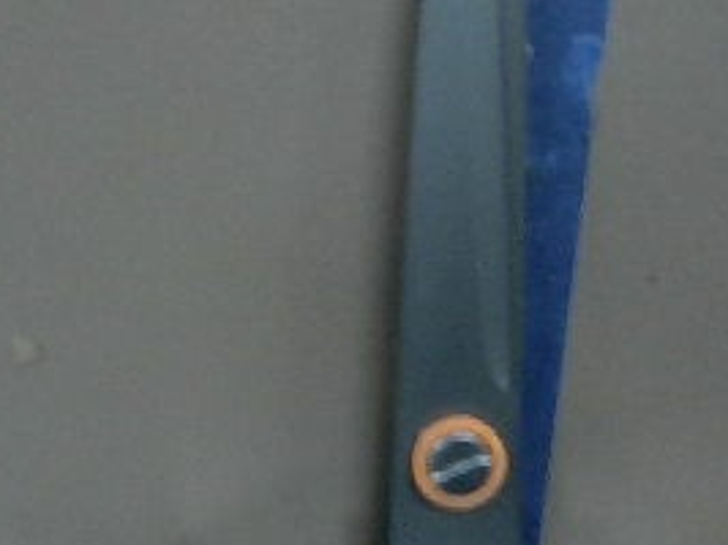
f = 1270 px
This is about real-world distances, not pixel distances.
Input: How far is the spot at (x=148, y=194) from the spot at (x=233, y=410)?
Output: 1.1 inches
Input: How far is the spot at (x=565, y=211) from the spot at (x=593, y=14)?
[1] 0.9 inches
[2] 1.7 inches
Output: [1]
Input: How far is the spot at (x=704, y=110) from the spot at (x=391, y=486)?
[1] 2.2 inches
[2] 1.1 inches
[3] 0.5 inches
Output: [1]
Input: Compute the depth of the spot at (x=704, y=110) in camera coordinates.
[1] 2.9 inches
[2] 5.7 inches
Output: [2]
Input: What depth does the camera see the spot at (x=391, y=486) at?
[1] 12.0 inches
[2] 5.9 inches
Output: [2]
